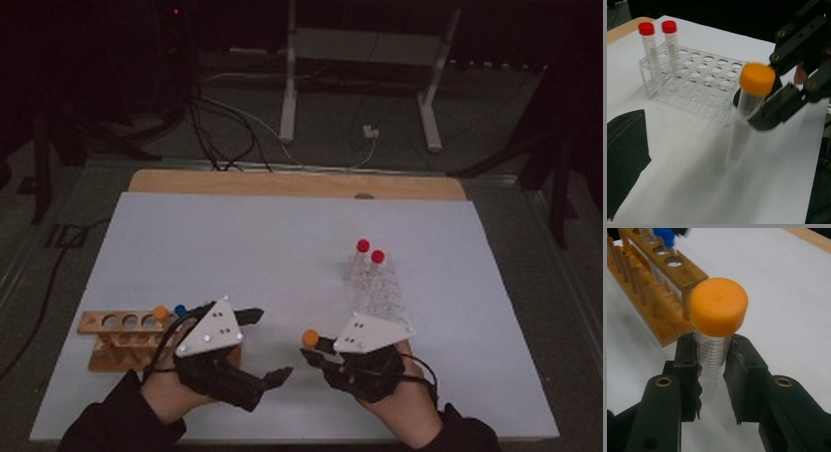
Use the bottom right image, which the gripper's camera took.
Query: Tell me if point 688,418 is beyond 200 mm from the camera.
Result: No
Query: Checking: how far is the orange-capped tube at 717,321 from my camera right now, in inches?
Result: The depth is 2.3 in.
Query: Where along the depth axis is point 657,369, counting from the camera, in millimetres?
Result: Its depth is about 240 mm.
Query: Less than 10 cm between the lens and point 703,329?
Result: Yes
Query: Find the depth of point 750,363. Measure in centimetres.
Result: Looks like 7.7 cm.
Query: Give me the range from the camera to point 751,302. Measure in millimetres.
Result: 333 mm from the camera.
